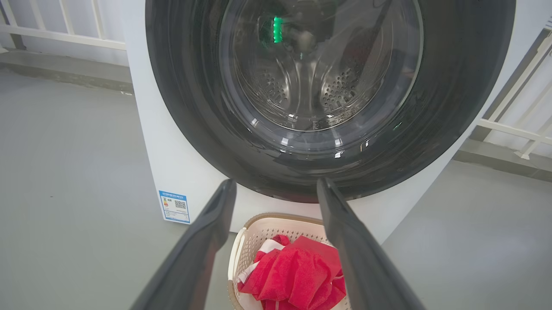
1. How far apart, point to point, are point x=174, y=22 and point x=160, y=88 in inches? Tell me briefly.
About 4.1 inches.
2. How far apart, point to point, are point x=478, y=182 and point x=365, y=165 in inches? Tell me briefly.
About 45.5 inches.
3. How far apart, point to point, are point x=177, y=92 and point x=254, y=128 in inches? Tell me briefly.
About 5.6 inches.
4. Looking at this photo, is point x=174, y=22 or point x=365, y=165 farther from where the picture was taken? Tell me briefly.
point x=365, y=165
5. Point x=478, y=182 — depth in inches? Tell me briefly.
Point x=478, y=182 sits about 42.3 inches away.
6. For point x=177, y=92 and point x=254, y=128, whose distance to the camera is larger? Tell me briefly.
point x=254, y=128
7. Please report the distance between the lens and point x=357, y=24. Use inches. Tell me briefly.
About 11.8 inches.
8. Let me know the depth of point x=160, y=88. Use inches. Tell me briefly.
Close to 13.2 inches.
